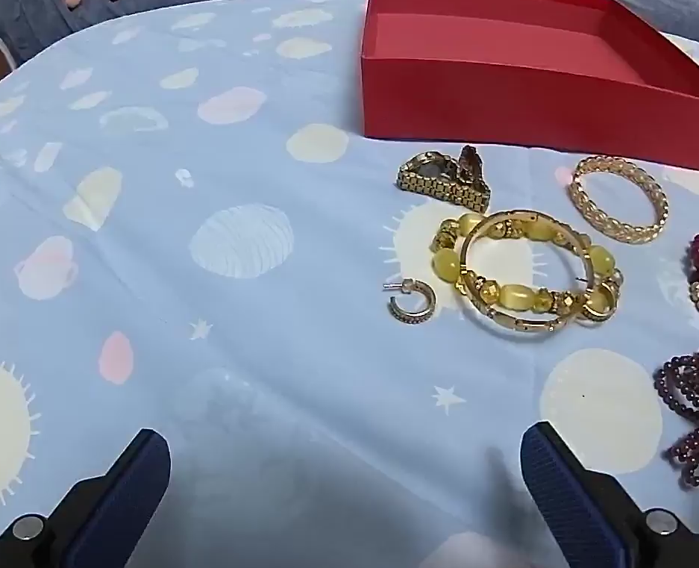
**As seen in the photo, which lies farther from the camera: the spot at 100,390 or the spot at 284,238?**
The spot at 284,238

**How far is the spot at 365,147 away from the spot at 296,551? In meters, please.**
About 0.196 meters

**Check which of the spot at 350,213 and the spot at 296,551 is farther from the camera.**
The spot at 350,213

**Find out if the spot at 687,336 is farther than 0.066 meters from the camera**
Yep

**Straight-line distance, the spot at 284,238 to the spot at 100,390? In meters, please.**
About 0.100 meters

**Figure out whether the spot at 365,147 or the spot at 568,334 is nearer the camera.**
The spot at 568,334

